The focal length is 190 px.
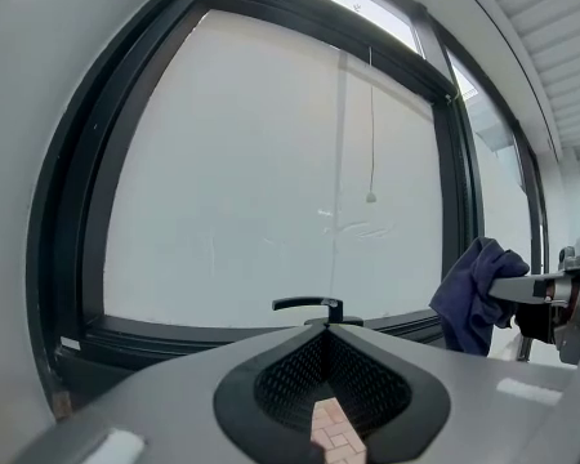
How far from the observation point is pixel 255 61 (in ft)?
1.178

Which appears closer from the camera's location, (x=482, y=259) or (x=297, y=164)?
(x=482, y=259)

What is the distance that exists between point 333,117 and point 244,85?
205 millimetres

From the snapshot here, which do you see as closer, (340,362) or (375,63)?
(340,362)

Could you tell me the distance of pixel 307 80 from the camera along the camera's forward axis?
0.392 meters

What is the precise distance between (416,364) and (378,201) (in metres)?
0.416

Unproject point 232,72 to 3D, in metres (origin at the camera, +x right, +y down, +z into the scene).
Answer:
(-0.131, -0.331, 0.343)

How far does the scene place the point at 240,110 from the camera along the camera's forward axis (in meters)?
0.344

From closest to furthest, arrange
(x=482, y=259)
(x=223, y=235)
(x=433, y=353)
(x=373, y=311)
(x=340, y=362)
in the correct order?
(x=433, y=353) → (x=340, y=362) → (x=482, y=259) → (x=223, y=235) → (x=373, y=311)

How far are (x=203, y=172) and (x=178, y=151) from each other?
5.9 centimetres

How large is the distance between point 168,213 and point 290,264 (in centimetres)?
22.3

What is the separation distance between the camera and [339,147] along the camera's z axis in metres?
0.400

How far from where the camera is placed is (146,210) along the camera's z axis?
11.34 inches

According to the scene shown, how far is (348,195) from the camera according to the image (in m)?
0.395

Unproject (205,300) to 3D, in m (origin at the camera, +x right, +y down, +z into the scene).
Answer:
(-0.140, 0.111, 0.303)

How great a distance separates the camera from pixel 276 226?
34.7 cm

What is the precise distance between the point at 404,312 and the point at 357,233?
24.9 centimetres

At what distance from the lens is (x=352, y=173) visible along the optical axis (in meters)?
0.403

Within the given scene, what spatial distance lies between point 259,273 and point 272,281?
27 mm

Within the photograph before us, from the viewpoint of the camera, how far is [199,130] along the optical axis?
32.0cm

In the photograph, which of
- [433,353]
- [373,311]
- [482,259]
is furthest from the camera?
[373,311]

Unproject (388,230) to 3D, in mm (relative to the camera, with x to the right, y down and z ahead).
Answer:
(231, -5, 420)

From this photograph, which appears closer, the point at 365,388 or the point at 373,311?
the point at 365,388
